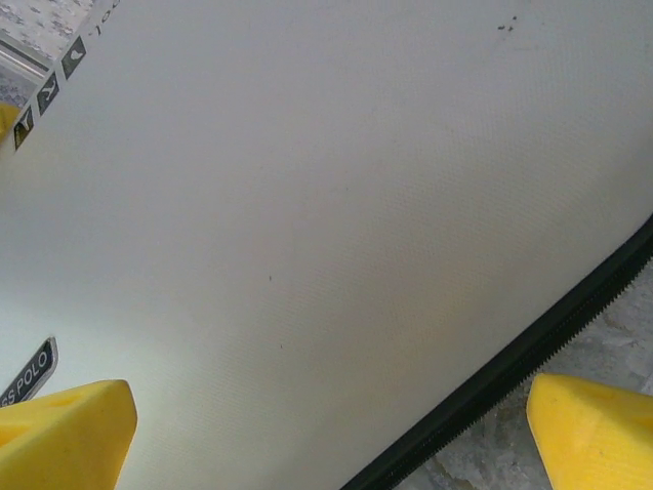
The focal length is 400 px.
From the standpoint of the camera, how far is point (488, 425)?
0.830 feet

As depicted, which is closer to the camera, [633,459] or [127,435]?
[633,459]

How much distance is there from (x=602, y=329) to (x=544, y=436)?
18.8cm

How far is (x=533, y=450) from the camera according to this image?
23.7 cm

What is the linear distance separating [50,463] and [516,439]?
0.253 metres

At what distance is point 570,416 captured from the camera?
0.260 feet

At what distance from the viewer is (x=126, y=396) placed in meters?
0.092

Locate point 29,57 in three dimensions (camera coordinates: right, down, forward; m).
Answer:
(-0.519, -0.327, 0.694)

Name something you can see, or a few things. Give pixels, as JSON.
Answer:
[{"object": "shell", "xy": [305, 204]}]

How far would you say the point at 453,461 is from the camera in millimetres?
258

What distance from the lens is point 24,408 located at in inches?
3.03

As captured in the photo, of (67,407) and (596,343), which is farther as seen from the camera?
(596,343)

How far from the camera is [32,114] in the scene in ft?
0.804

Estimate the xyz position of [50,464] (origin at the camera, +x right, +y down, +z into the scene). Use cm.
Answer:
(-4.7, 3.8, 6.8)

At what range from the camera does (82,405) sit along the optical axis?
0.254 feet

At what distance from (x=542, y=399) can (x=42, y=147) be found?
27.0cm

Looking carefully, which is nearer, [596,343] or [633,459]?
[633,459]
